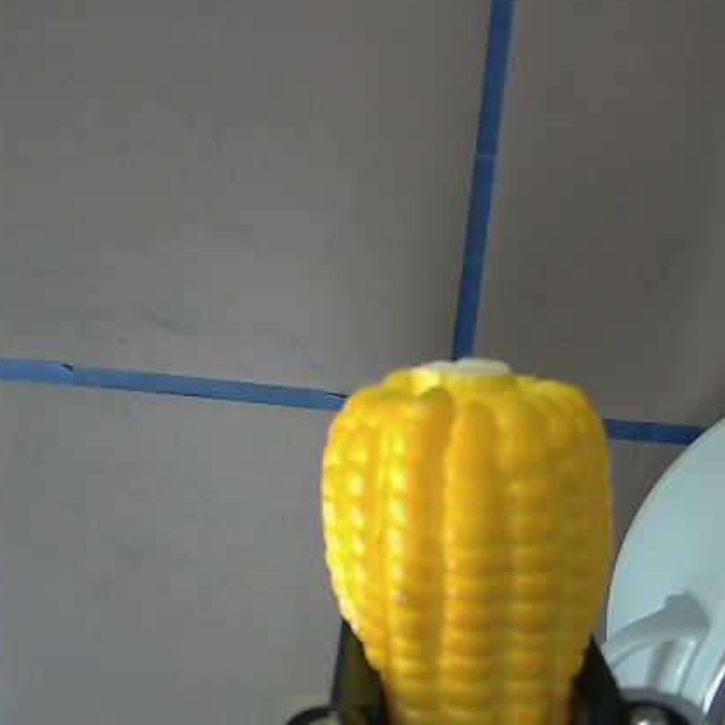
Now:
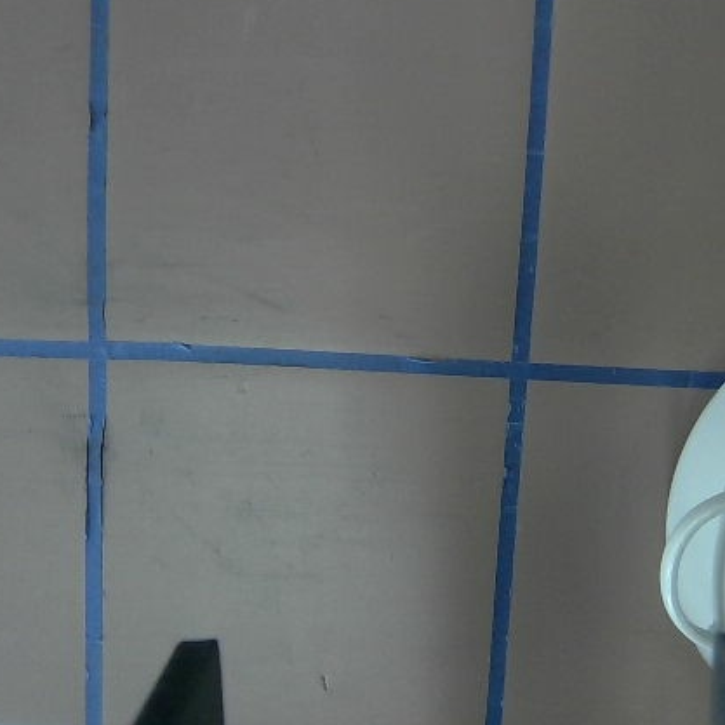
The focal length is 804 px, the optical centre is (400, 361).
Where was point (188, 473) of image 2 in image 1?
[72, 508]
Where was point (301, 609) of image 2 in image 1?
[200, 658]
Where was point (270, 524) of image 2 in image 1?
[165, 567]
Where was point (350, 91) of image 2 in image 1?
[259, 71]
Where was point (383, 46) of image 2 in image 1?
[301, 16]
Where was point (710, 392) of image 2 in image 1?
[677, 449]
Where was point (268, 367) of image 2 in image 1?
[162, 395]
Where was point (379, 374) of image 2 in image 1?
[291, 409]
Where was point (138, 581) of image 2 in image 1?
[20, 619]
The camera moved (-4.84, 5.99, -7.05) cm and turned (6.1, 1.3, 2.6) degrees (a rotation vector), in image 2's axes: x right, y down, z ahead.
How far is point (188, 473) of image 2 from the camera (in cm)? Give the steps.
Same point in image 1: (72, 508)
Lens distortion: small
Without the rotation = (72, 508) rotated by (-6.1, -1.3, -2.6) degrees = (51, 616)
Shift in y = 616 - 473 = 143 px
Pixels from centre = 616 - 361 = 255 px
Depth = (focal length * move down - pixels from centre * move ahead) / shift = (804 * 5.99 - 255 * (-7.05)) / 143 = (4815.96 - (-1797.75)) / 143 = 6613.71 / 143 = 46.2 cm
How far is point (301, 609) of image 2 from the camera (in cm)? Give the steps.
Same point in image 1: (200, 658)
Lens distortion: small
Without the rotation = (200, 658) rotated by (-6.1, -1.3, -2.6) degrees = (187, 772)
Shift in y = 772 - 609 = 163 px
Pixels from centre = 772 - 361 = 411 px
Depth = (focal length * move down - pixels from centre * move ahead) / shift = (804 * 5.99 - 411 * (-7.05)) / 163 = (4815.96 - (-2897.55)) / 163 = 7713.51 / 163 = 47.3 cm
